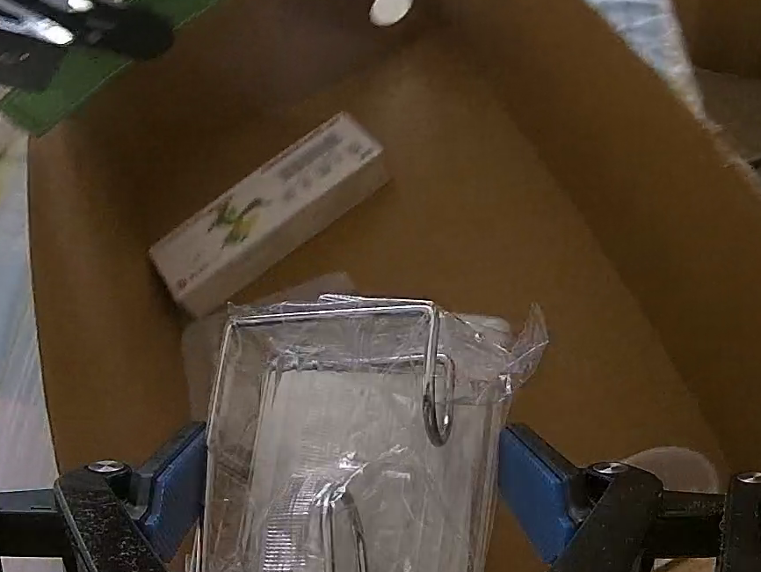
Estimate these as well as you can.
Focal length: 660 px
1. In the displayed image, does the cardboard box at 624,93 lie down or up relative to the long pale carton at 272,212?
up
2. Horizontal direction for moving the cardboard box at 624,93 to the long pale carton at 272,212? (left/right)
left
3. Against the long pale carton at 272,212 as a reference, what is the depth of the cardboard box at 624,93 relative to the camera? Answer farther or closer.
closer
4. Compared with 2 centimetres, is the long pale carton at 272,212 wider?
yes
